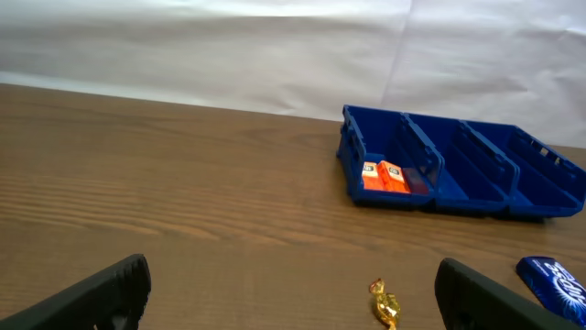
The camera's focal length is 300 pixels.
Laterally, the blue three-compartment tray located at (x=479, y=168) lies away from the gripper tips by twenty-seven centimetres right.
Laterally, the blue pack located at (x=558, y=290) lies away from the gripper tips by twenty-six centimetres right.
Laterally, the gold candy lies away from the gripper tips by eight centimetres right.
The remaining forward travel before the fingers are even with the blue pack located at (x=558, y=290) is fourteen centimetres.
